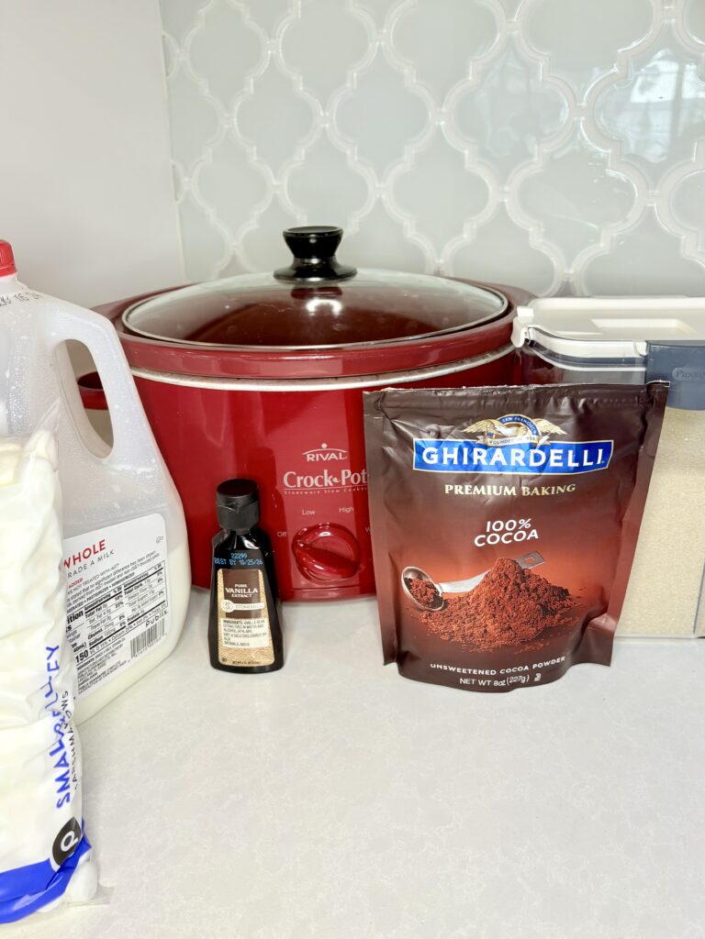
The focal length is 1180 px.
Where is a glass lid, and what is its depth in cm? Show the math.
Position in the image: (314, 304)
Endpoints: (122, 315), (506, 299)
Span in pixels = √((506 - 122)² + (315 - 299)²) = 384 px
Real span ≈ 27.0 cm
Depth = focal length · real span / span in pixels = 1180 · 27.0 / 384 = 83.0 cm
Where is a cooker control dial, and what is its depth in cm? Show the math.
Position in the image: (326, 552)
Endpoints: (291, 545), (359, 560)
Span in pixels = √((359 - 291)² + (560 - 545)²) = 70 px
Real span ≈ 4.7 cm
Depth = focal length · real span / span in pixels = 1180 · 4.7 / 70 = 79.2 cm
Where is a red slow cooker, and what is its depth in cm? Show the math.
Position in the image: (299, 392)
Endpoints: (174, 481), (491, 286)
Span in pixels = √((491 - 174)² + (481 - 286)²) = 372 px
Real span ≈ 24.8 cm
Depth = focal length · real span / span in pixels = 1180 · 24.8 / 372 = 78.7 cm
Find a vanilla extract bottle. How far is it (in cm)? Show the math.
Position in the image: (243, 586)
Endpoints: (236, 479), (247, 672)
Span in pixels = √((247 - 236)² + (672 - 479)²) = 193 px
Real span ≈ 12.4 cm
Depth = focal length · real span / span in pixels = 1180 · 12.4 / 193 = 75.8 cm
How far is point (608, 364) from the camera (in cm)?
74.8
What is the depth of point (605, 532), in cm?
74.0
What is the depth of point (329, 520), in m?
0.79
